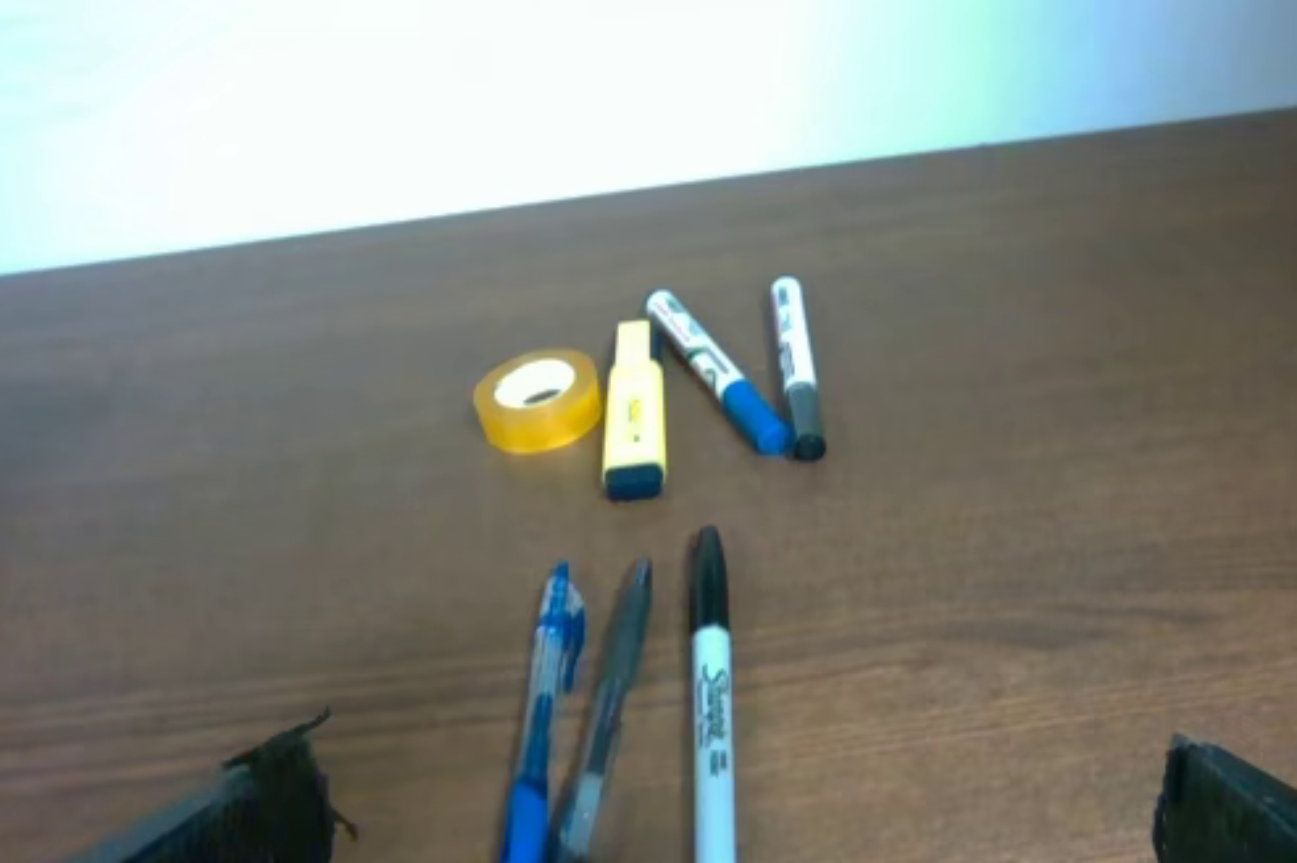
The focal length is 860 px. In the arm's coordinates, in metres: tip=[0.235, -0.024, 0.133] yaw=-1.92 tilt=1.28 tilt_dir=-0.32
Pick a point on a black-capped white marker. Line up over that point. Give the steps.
Black-capped white marker: at (711, 711)
Going straight down, the gripper lands: below the picture
Offset right in the picture ≈ -0.023 m
Offset up in the picture ≈ 0.099 m
Picture right, in the arm's axes = (cos(yaw), sin(yaw)) = (cos(-1.92), sin(-1.92)) = (-0.342, -0.940)
Picture up, in the arm's axes = (-sin(yaw), cos(yaw)) = (0.940, -0.342)
Move = offset right × picture right + offset up × picture up = -0.023 × (-0.342, -0.940) + 0.099 × (0.940, -0.342) = (0.101, -0.012) m
Target = tip + move = (0.235, -0.024) + (0.101, -0.012) = (0.336, -0.036) m
Length of the move = √(0.101² + (-0.012)²) = 0.102 m
Lined up to begin with (within 0.02 m)? 0.102 ≥ 0.02, so no
